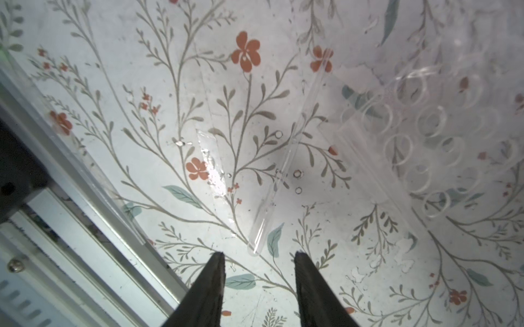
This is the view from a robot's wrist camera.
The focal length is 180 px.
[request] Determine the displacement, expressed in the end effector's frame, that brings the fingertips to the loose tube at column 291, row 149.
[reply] right: 23 mm, up: 37 mm and forward: 52 mm
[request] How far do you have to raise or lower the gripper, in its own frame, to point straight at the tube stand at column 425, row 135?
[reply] up: 46 mm
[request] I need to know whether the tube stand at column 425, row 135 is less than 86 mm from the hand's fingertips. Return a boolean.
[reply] false
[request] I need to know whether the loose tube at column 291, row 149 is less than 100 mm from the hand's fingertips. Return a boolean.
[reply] true
